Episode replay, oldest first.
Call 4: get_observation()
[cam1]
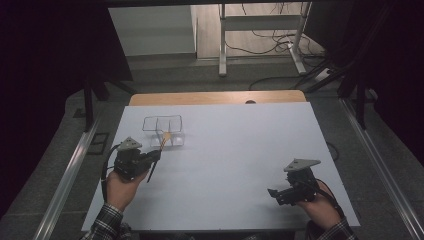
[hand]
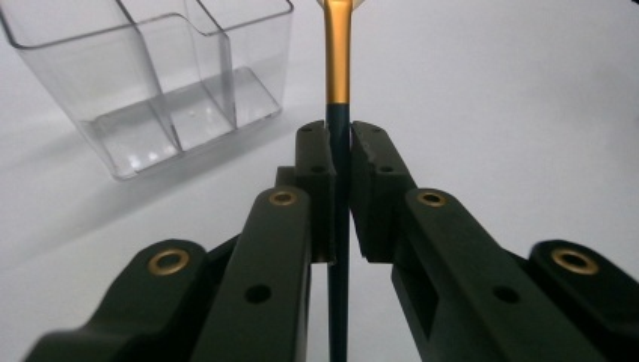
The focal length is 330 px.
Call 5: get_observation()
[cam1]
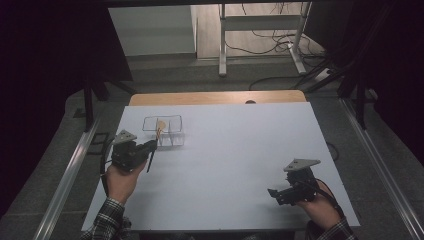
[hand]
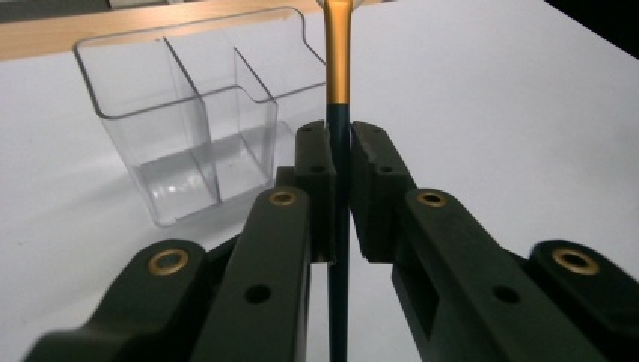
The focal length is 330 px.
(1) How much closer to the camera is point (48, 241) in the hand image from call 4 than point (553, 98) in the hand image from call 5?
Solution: 19.8cm
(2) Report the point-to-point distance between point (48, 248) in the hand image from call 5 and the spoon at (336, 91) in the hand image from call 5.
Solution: 20.9cm
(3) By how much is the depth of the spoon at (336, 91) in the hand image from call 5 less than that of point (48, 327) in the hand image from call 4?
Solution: 6.3cm
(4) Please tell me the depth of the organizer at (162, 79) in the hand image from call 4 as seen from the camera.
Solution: 16.5cm
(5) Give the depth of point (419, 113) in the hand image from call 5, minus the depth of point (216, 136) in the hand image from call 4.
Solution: 10.0cm
